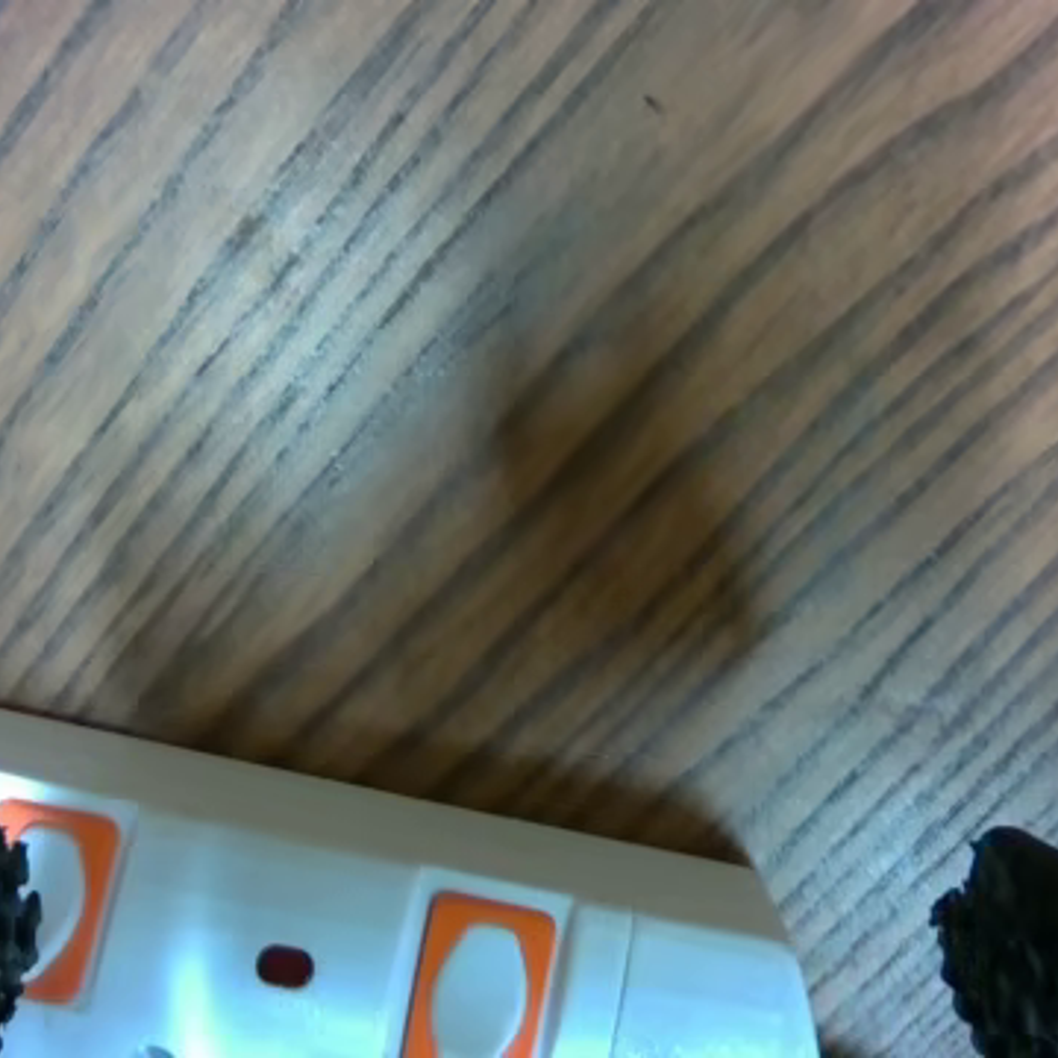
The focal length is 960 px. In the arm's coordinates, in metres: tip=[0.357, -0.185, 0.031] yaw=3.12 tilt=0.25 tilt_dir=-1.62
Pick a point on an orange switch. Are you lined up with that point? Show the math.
Orange switch: pixel (486, 965)
Spot straight below the gripper: (504, 734)
Gap right in the picture: about -0.003 m
Gap up in the picture: about -0.020 m
Picture right, in the arm's axes = (cos(yaw), sin(yaw)) = (cos(3.12), sin(3.12)) = (-1.000, 0.022)
Picture up, in the arm's axes = (-sin(yaw), cos(yaw)) = (-0.022, -1.000)
Move = gap right * picture right + gap up * picture up = -0.003 * (-1.000, 0.022) + (-0.020) * (-0.022, -1.000) = (0.003, 0.020) m
Goal = tip + move = (0.357, -0.185) + (0.003, 0.020) = (0.360, -0.165) m
Distance to move = sqrt(0.003^2 + 0.020^2) = 0.02022 m
Lined up (within 0.02 m)? 0.02022 >= 0.02, so no
